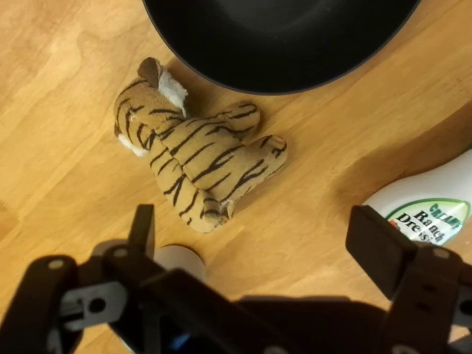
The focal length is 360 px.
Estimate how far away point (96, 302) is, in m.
0.113
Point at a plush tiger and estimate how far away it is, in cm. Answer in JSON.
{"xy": [206, 152], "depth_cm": 23.9}
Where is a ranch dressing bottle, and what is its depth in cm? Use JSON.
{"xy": [432, 206], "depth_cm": 26.8}
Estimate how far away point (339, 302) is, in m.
0.096
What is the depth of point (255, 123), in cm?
28.3
